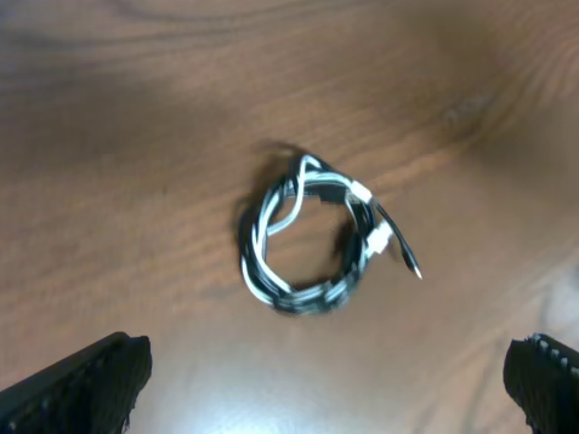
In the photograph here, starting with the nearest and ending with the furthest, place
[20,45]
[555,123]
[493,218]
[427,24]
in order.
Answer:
[20,45]
[493,218]
[427,24]
[555,123]

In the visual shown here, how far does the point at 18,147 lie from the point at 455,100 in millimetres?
402

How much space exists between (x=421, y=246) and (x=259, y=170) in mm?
170

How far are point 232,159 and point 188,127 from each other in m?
0.04

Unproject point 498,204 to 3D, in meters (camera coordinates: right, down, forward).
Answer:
(0.230, -0.014, 0.412)

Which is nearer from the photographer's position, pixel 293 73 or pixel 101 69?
pixel 101 69

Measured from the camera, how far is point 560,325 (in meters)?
0.41

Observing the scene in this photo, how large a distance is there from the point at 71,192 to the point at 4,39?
0.389 ft

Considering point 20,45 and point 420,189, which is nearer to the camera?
point 20,45

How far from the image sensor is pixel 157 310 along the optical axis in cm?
29.0

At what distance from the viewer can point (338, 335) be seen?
327 millimetres

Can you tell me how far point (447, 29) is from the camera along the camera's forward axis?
1.449 ft

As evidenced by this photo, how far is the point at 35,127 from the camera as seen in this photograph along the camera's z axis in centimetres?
29.2

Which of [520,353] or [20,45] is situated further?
[20,45]

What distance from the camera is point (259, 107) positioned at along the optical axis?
347mm

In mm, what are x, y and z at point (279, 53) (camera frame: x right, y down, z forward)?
(-8, -150, 364)

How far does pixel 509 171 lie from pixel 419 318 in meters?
0.21

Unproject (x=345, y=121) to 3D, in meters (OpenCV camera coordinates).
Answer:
(0.054, -0.090, 0.371)

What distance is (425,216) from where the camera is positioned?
0.38 metres

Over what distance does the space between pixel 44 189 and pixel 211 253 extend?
12.0cm

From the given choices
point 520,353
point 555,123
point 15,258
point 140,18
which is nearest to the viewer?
point 520,353

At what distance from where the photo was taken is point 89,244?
286mm

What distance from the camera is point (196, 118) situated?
32.8 cm
